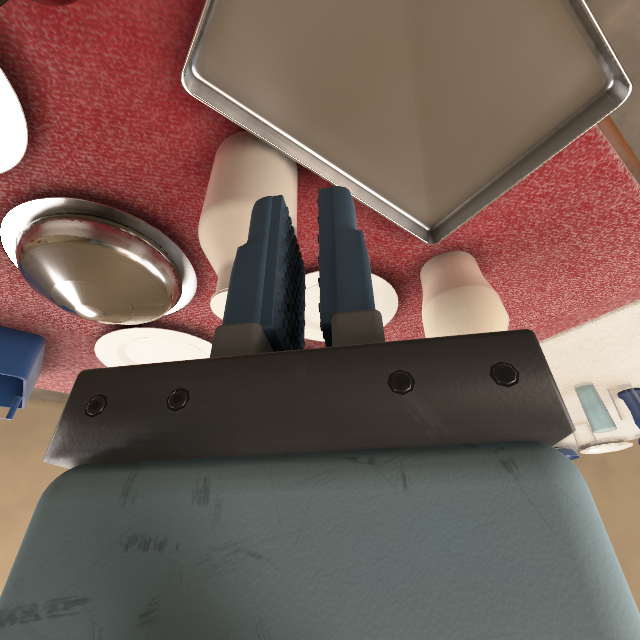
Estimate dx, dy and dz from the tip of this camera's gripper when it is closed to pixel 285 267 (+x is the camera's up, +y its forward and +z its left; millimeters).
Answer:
(-16, -26, 7)

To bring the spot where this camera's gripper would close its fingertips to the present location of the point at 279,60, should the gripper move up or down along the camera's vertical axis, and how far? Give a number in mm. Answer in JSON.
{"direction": "up", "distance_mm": 226}

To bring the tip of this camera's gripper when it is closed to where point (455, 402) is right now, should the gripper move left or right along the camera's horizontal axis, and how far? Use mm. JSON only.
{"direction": "right", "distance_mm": 26}

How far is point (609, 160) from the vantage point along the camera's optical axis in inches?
17.79

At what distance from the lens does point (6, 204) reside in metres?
0.479

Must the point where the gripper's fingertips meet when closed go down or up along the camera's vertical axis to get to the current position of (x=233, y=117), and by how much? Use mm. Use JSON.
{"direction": "up", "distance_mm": 179}

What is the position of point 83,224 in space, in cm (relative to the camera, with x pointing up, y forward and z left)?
(12.8, 46.8, 31.8)

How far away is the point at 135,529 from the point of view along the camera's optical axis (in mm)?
56

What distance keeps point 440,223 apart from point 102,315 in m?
0.527

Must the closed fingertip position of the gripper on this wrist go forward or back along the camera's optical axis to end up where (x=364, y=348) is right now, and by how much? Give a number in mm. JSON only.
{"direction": "back", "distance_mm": 59}

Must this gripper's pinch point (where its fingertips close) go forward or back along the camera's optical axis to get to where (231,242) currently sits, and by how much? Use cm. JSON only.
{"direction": "forward", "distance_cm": 19.9}

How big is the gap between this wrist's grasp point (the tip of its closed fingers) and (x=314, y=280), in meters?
0.481

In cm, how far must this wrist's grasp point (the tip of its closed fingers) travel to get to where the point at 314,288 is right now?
51.5

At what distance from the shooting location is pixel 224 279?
1.039ft

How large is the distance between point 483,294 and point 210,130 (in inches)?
16.50

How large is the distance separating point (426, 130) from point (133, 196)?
0.388 metres

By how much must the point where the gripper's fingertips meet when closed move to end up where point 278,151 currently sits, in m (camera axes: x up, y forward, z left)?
(0.161, 0.270, 0.044)

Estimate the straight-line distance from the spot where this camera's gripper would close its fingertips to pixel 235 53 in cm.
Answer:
32.1

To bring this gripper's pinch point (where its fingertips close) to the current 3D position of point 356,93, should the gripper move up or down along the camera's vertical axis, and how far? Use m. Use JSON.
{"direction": "up", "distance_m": 0.211}

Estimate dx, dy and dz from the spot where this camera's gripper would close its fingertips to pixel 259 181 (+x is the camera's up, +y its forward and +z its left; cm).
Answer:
(10.9, 22.4, 5.8)
